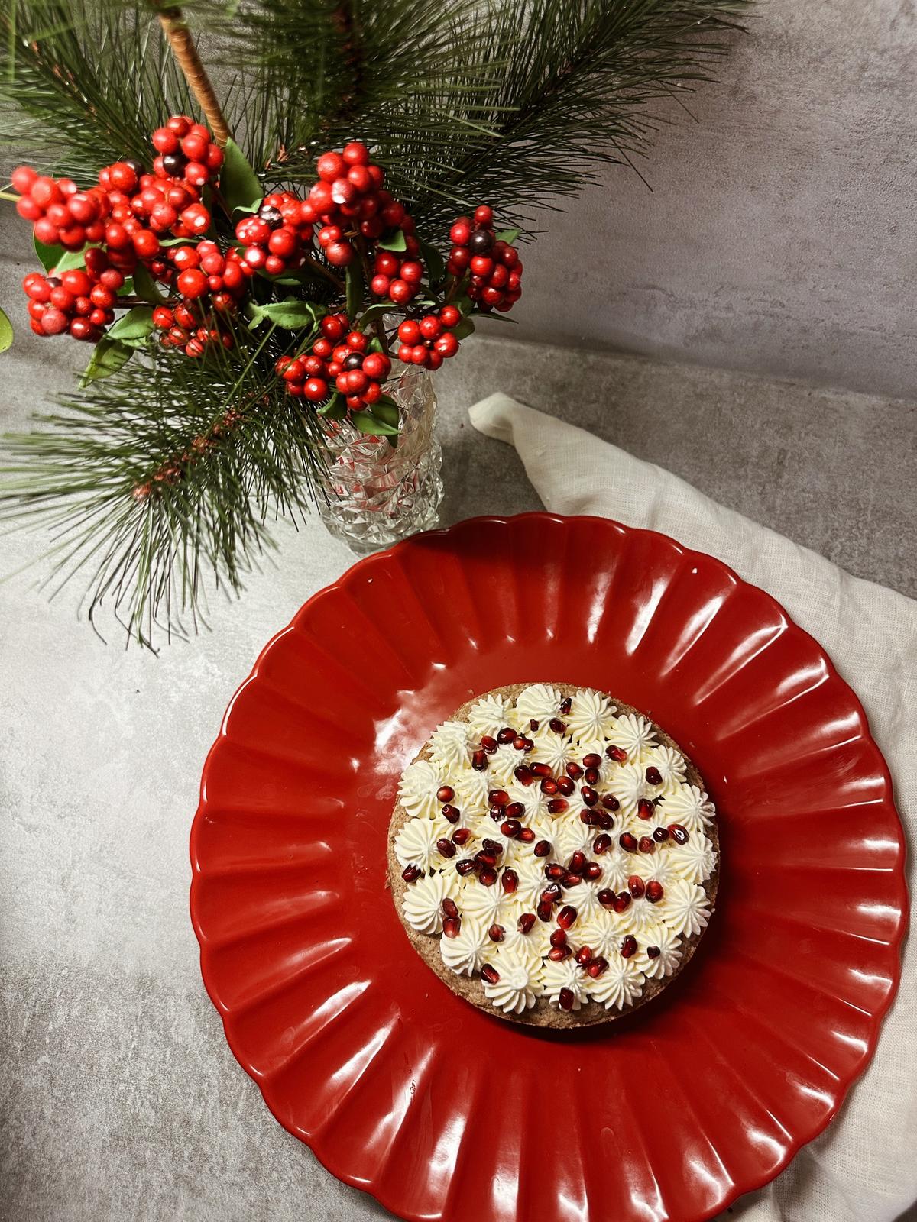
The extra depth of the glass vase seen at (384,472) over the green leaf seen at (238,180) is 15.1 centimeters.
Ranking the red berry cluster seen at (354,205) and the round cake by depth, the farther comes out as the round cake.
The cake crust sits 59.5 centimeters from the camera.
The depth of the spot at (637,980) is 58.5 centimeters.
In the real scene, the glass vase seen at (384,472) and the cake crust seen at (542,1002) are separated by 26.6 centimeters, point to point.
